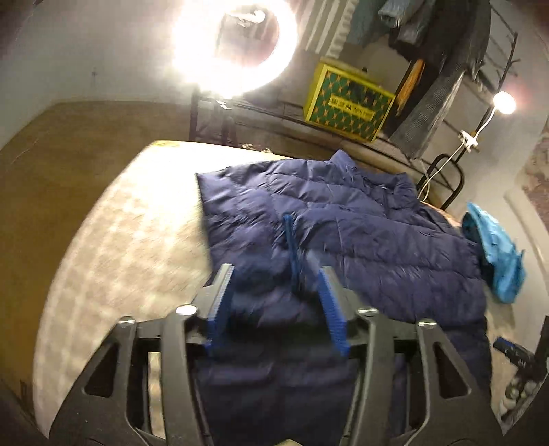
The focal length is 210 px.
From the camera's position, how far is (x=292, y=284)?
0.216 m

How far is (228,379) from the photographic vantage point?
0.143 m

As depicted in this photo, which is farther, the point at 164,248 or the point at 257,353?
the point at 164,248

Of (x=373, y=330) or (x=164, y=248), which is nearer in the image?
(x=373, y=330)

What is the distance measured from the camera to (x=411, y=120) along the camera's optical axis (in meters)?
0.677

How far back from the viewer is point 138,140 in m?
0.865

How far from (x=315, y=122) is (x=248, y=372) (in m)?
0.891

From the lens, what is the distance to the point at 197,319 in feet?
0.234

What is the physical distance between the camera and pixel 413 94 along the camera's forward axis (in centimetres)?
64.0

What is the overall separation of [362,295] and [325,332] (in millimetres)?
62

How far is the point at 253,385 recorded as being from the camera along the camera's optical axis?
0.475 feet

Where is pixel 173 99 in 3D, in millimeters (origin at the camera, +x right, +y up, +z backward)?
(-670, 767, -1097)

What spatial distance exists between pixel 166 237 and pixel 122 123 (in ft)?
3.983

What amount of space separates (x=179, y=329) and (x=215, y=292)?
28 millimetres

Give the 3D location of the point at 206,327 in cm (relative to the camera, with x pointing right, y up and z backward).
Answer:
(-2.7, -4.2, -7.1)

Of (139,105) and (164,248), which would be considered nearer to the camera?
(164,248)

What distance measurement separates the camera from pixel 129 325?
0.202 feet
